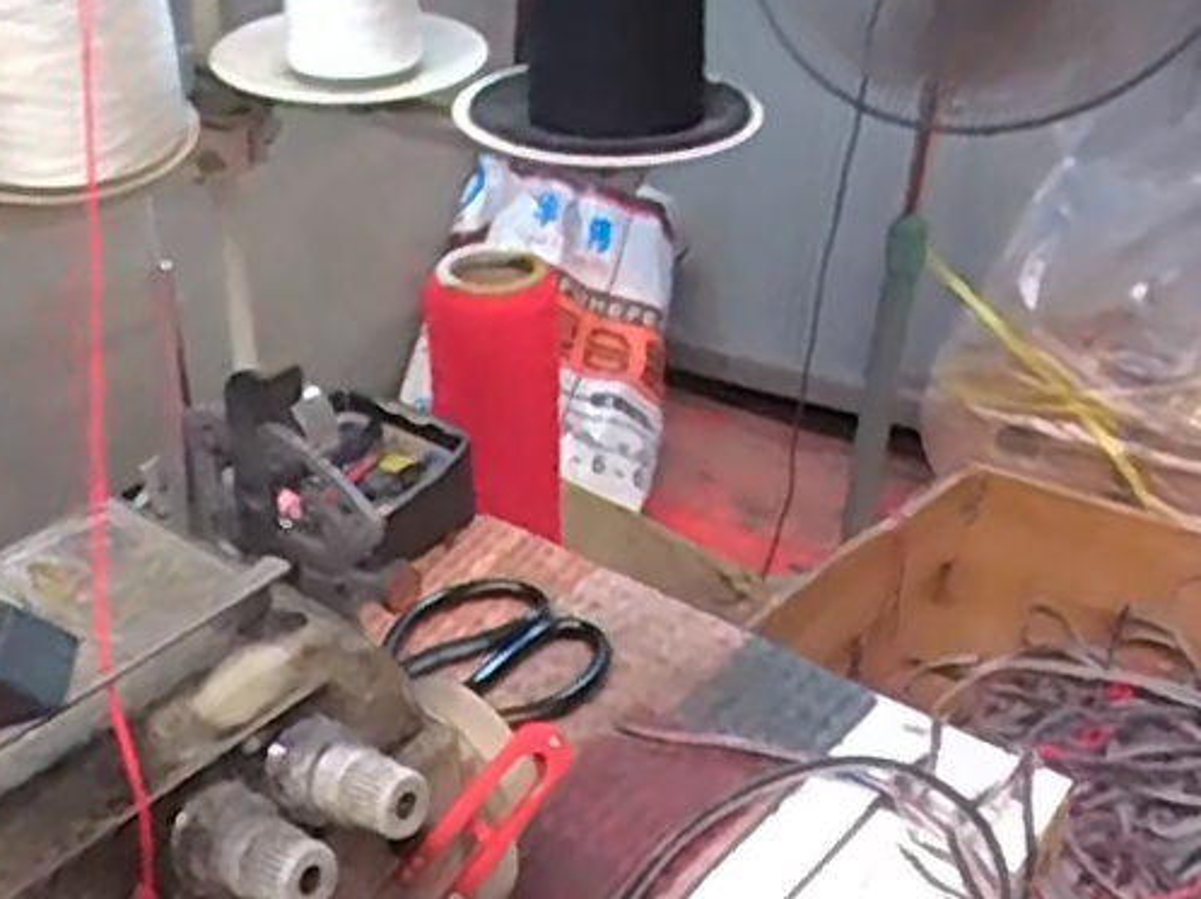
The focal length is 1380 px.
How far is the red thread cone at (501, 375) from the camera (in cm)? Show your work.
Opposite edges: (488, 246), (490, 517)
True span ≈ 19.2 cm
Span in pixels = sqrt((490 - 488)^2 + (517 - 246)^2) = 271 px
Distance = focal length * true span / span in pixels = 1380 * 19.2 / 271 = 97.8 cm
